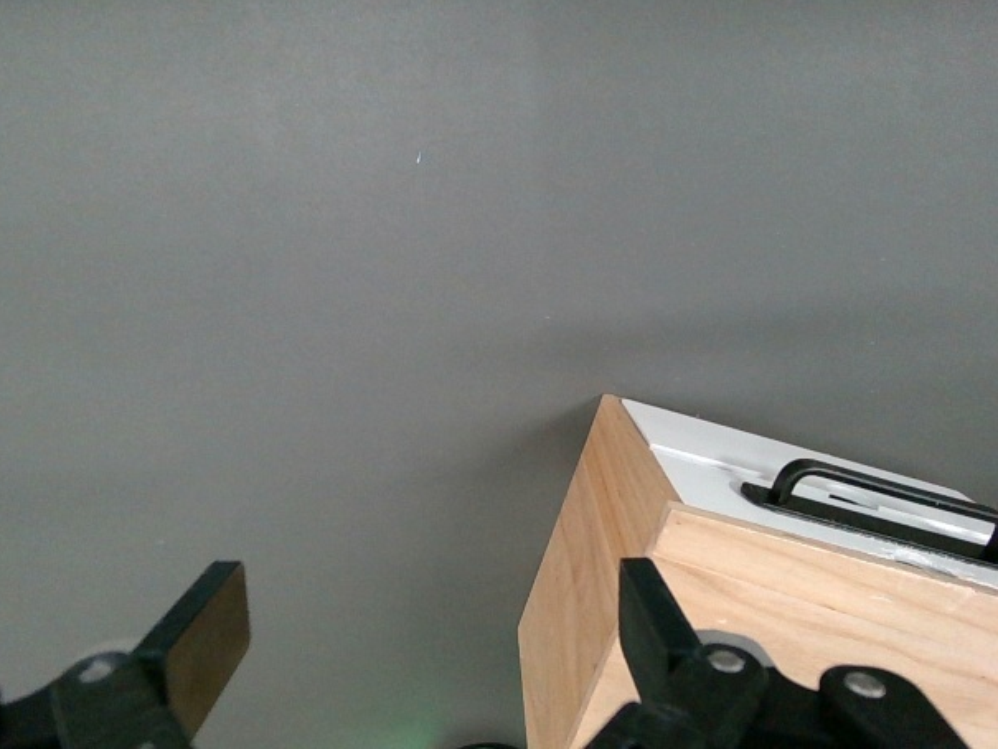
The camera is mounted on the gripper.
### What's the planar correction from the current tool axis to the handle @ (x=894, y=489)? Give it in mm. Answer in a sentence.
To line the gripper up with the handle @ (x=894, y=489) in its own frame, it should move 285 mm to the right and 44 mm down.

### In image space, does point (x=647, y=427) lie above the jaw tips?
Yes.

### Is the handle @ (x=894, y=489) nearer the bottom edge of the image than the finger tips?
No.

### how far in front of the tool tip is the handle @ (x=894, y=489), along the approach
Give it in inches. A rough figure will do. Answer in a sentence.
The along-axis distance from the fingertips to the handle @ (x=894, y=489) works out to 10 in.

